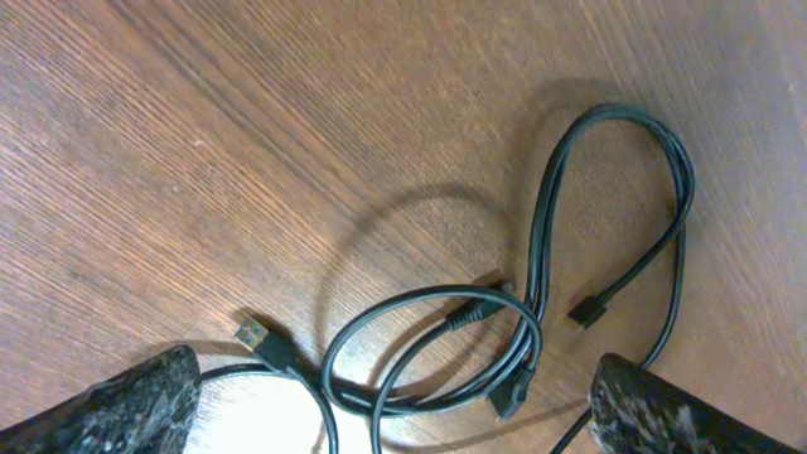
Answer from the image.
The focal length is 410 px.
Looking down the gripper's axis, the fingertips are behind the small plug at (270, 347) by 3.5 inches.
The side-to-side move that centers the gripper on the small plug at (270, 347) is 2.7 inches to the left.
